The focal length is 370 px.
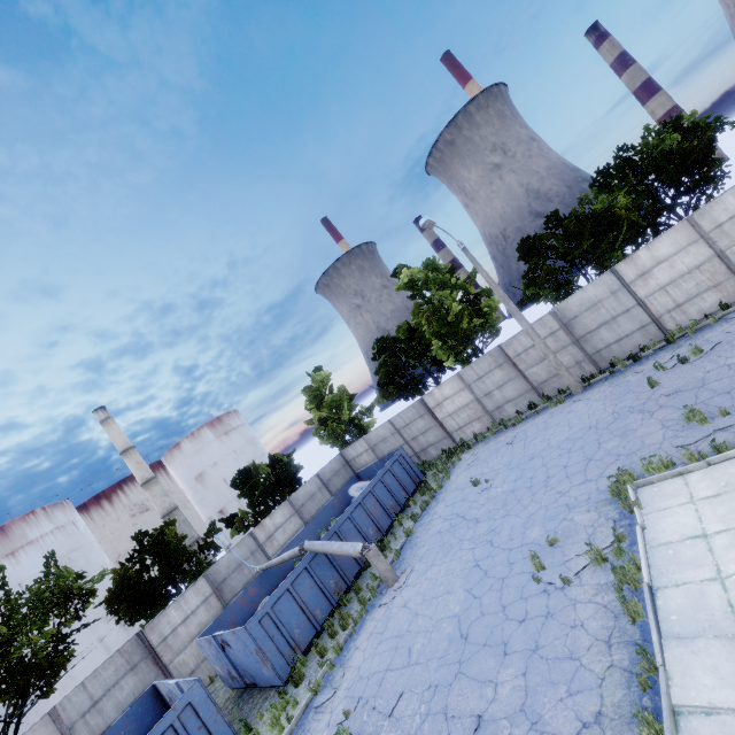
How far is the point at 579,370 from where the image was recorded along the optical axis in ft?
57.7

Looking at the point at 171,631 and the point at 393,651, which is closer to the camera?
the point at 393,651

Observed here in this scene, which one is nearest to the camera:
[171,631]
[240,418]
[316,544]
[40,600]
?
[316,544]

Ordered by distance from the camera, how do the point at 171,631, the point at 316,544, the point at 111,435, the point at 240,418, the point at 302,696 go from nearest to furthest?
the point at 302,696 → the point at 316,544 → the point at 171,631 → the point at 111,435 → the point at 240,418

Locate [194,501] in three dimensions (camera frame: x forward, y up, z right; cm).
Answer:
(5353, -1949, -2518)

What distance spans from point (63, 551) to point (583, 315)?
5026 centimetres

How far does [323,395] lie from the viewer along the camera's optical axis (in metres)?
28.5

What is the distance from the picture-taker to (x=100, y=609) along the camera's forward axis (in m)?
36.7

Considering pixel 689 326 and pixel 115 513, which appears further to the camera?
pixel 115 513

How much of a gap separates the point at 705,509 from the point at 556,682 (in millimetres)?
4316

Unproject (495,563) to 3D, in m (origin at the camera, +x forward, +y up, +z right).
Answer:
(9.96, -5.31, 3.47)

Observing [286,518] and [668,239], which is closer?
[668,239]

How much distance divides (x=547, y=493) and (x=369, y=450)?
15.8 meters

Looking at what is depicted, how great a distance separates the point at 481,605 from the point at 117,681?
1484 cm

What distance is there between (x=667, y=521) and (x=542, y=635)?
11.1ft

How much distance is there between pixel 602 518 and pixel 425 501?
921cm

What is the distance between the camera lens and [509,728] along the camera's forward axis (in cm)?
595

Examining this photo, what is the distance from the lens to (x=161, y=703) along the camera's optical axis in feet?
41.3

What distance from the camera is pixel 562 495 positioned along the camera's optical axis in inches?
419

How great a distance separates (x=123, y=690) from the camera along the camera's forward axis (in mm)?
14094

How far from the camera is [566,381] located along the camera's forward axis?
16781mm

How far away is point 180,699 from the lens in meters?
9.81

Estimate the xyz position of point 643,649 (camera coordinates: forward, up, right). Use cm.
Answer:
(552, -424, 415)
